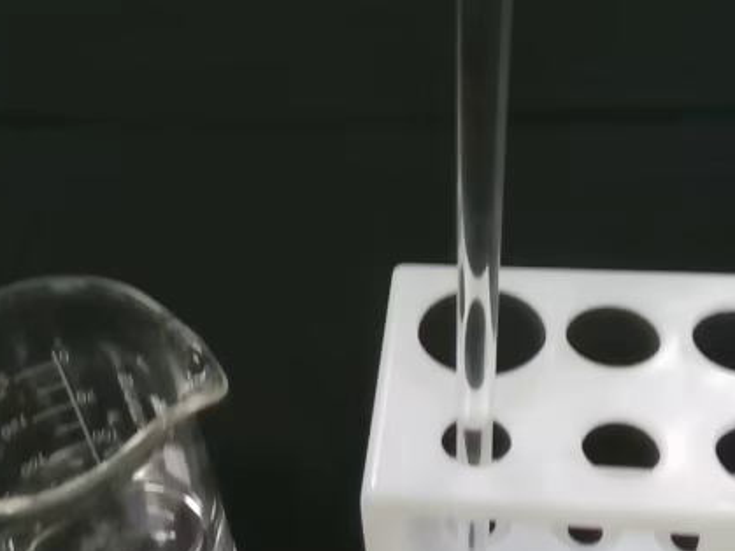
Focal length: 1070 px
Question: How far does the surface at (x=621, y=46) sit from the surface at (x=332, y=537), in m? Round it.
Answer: My estimate is 0.28 m.

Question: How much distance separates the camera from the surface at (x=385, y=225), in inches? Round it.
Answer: Around 16 in.

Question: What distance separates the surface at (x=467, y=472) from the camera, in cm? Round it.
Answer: Roughly 23 cm.

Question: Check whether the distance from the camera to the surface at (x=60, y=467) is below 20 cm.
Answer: nope

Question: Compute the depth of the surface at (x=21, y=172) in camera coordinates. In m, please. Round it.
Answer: Roughly 0.45 m from the viewpoint.

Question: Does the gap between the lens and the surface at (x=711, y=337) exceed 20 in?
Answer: nope

